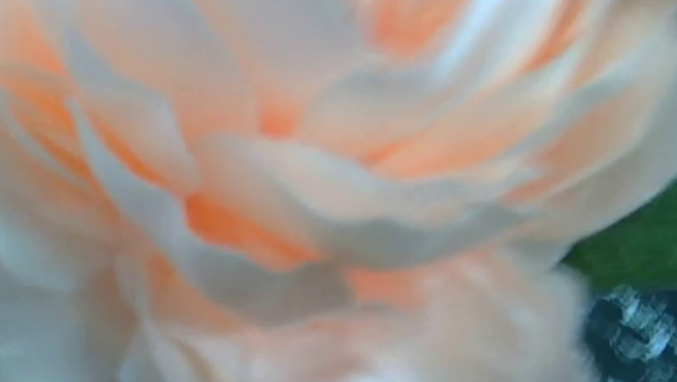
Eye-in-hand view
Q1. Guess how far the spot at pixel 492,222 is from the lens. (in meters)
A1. 0.079

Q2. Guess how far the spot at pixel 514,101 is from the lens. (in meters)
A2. 0.080

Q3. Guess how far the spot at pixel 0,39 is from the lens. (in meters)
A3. 0.070

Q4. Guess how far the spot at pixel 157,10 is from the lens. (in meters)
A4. 0.071

